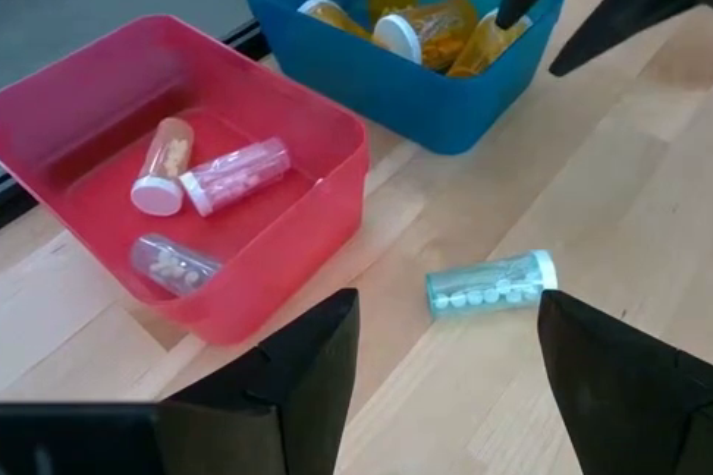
up or down in the cam view to aim at the blue bin @ [440, 109] Camera frame says up.
Is the white cap @ [157, 192] less than 20 inches away from the gripper tips or not? Return a boolean. True
left shift needed to align gripper with the pink bottle @ [248, 167]? Return a boolean. True
